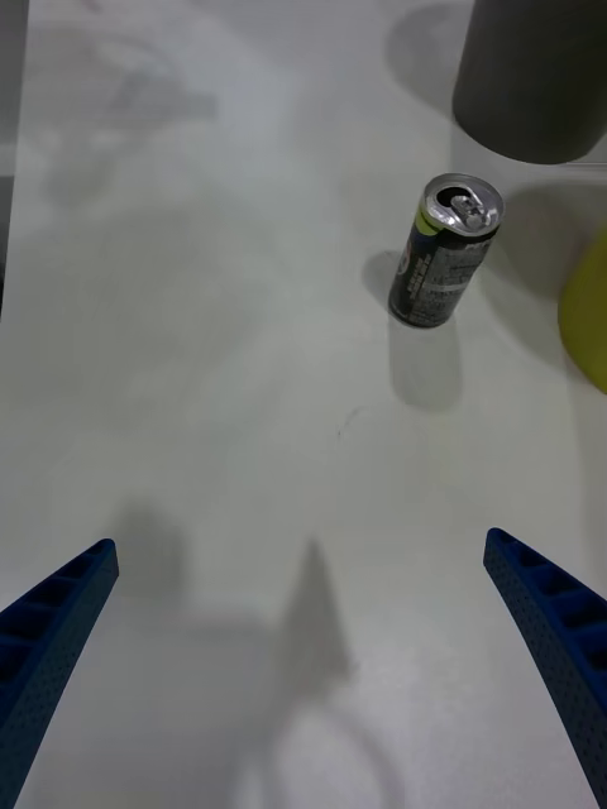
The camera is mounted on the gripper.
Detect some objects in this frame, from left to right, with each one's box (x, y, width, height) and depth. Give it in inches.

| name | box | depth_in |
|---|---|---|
| black beverage can | [388, 173, 117, 154] | 11.8 |
| dark gray cylindrical container | [453, 0, 154, 163] | 16.4 |

